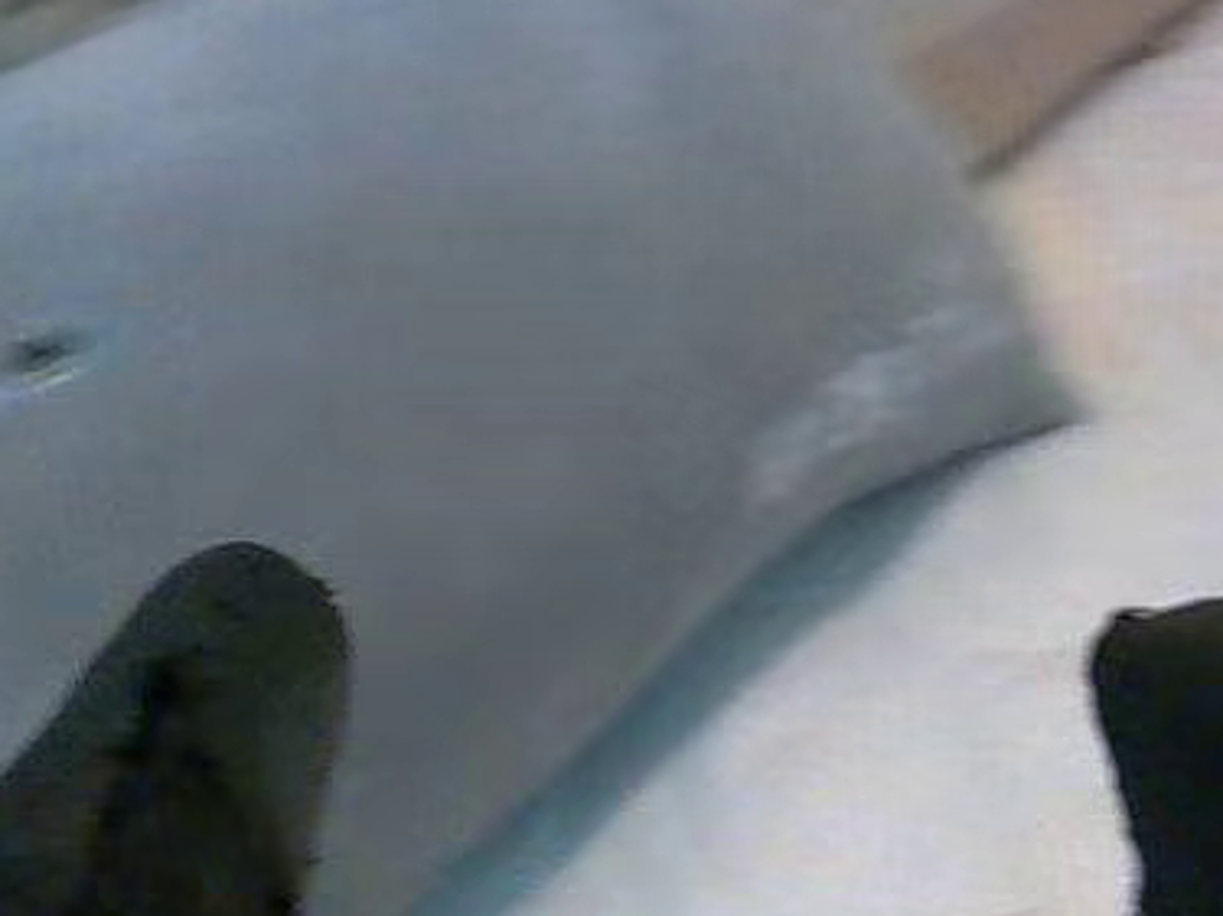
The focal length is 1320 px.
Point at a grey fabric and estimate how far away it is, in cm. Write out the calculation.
Position in the image: (500, 265)
Edges: (143, 13), (439, 869)
Apparent size = sqrt((439 - 143)**2 + (869 - 13)**2) = 906 px
Physical size ~ 20.9 cm
Distance = focal length * physical size / apparent size = 1320 * 20.9 / 906 = 30.5 cm
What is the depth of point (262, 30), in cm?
29.9
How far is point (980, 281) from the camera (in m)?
0.396
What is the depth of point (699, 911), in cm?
29.9
